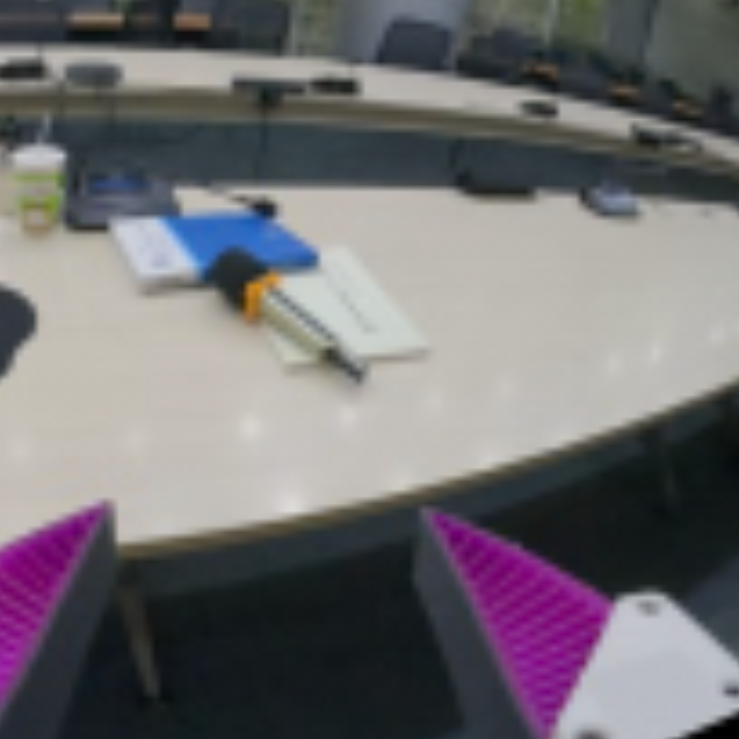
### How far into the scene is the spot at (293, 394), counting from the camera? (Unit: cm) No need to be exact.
75 centimetres

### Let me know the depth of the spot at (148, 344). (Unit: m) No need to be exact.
0.76 metres

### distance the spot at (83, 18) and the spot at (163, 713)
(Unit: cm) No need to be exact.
382 centimetres

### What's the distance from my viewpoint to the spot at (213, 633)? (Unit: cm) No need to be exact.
126 centimetres

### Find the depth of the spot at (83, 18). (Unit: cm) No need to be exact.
320 centimetres

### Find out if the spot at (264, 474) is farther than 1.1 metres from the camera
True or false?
false

